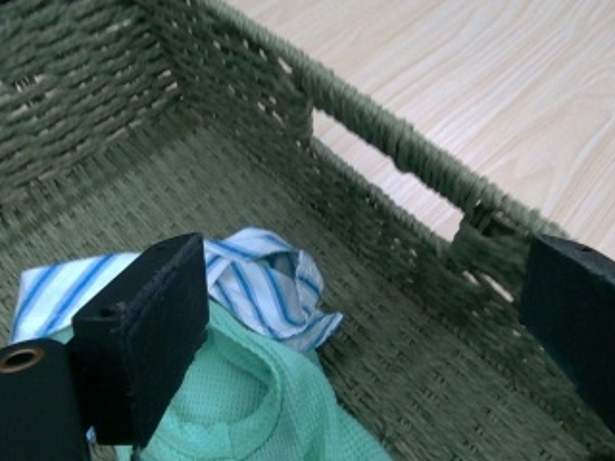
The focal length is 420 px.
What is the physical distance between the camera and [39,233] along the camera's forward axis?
0.27 meters

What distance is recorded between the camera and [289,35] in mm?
353

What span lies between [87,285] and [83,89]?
0.15 metres

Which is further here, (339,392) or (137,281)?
(339,392)

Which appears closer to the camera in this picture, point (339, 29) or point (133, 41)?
point (133, 41)

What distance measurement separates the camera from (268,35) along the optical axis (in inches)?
6.45

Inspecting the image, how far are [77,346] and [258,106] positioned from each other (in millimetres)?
171

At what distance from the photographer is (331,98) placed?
15.2 cm

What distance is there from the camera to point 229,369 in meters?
0.20

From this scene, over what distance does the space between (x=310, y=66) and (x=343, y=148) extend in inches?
5.36

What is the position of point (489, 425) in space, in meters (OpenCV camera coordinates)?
(0.087, 0.093, 0.193)

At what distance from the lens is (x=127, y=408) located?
69 mm

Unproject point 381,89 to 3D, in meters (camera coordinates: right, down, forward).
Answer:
(0.056, -0.107, 0.313)

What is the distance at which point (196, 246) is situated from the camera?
0.308 ft

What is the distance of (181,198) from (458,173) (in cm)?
19.0

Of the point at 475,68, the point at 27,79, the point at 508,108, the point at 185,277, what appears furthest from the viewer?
the point at 475,68

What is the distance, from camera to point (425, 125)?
11.51 inches

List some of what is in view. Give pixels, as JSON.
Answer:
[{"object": "basket wall", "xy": [402, 202]}]
